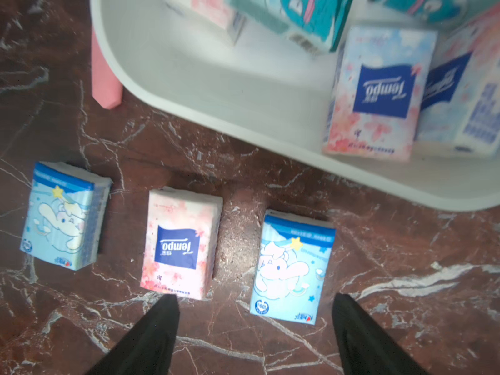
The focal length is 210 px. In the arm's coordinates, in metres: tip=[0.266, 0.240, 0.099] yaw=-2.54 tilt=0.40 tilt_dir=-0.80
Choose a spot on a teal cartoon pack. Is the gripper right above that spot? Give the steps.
Teal cartoon pack: pixel (306, 21)
Where the gripper would land: (262, 251)
Offset right in the image ≈ 0.027 m
Offset up in the image ≈ 0.139 m
Image right, in the arm's axes = (cos(yaw), sin(yaw)) = (cos(-2.54), sin(-2.54)) = (-0.824, -0.566)
Image up, in the arm's axes = (-sin(yaw), cos(yaw)) = (0.566, -0.824)
Move = offset right · image right + offset up · image up = 0.027 · (-0.824, -0.566) + 0.139 · (0.566, -0.824) = (0.056, -0.130) m
New position = tip + move = (0.266, 0.240) + (0.056, -0.130) = (0.322, 0.110) m
Distance to move = √(0.056² + (-0.130)²) = 0.142 m
Lined up (within 0.02 m)? 0.142 ≥ 0.02, so no
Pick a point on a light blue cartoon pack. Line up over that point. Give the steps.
Light blue cartoon pack: pixel (298, 240)
Where the gripper would land: (262, 251)
Offset right in the image ≈ 0.027 m
Offset up in the image ≈ 0.009 m
Image right, in the arm's axes = (cos(yaw), sin(yaw)) = (cos(-2.54), sin(-2.54)) = (-0.824, -0.566)
Image up, in the arm's axes = (-sin(yaw), cos(yaw)) = (0.566, -0.824)
Move = offset right · image right + offset up · image up = 0.027 · (-0.824, -0.566) + 0.009 · (0.566, -0.824) = (-0.017, -0.023) m
New position = tip + move = (0.266, 0.240) + (-0.017, -0.023) = (0.249, 0.217) m
Distance to move = √((-0.017)² + (-0.023)²) = 0.029 m
Lined up already (within 0.02 m)? 0.029 ≥ 0.02, so no
